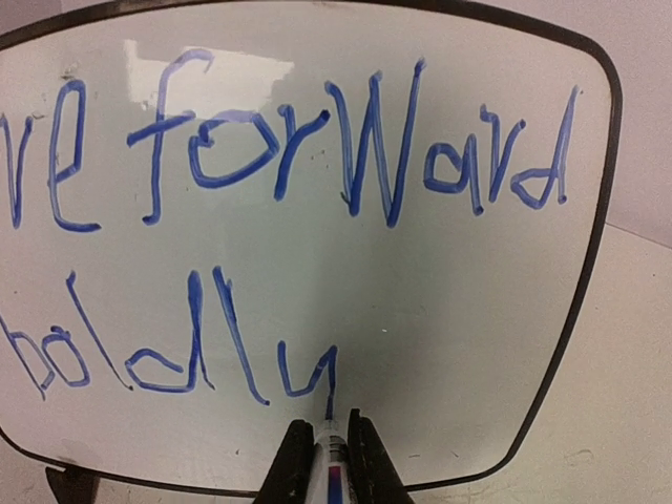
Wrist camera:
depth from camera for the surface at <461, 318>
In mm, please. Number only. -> 125
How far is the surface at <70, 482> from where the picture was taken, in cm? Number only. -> 14.2
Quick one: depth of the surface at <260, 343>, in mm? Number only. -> 123
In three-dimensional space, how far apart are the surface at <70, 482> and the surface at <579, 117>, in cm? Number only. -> 29.8
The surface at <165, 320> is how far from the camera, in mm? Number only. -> 117
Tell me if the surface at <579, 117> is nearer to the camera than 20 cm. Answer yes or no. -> yes
